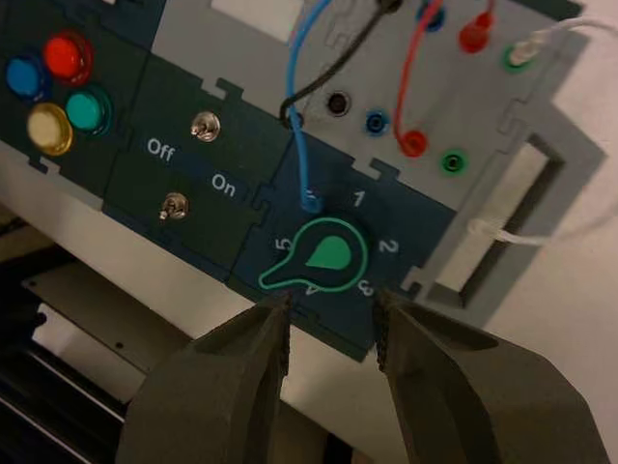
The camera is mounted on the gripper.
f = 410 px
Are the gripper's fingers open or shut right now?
Open
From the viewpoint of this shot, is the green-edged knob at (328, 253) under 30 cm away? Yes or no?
yes
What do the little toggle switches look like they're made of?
Shiny metal
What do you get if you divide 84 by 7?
Dividing 84 by 7 gives 12.
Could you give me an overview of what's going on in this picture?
A dark gripper hovers over a tilted control panel made of interlocking puzzle-like modules. The panel has coloured buttons, metal toggle switches, a numbered dial, and sockets with coloured wires plugged in. It rests on a pale surface, with some dark equipment in the lower left corner.
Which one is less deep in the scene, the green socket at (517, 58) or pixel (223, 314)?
the green socket at (517, 58)
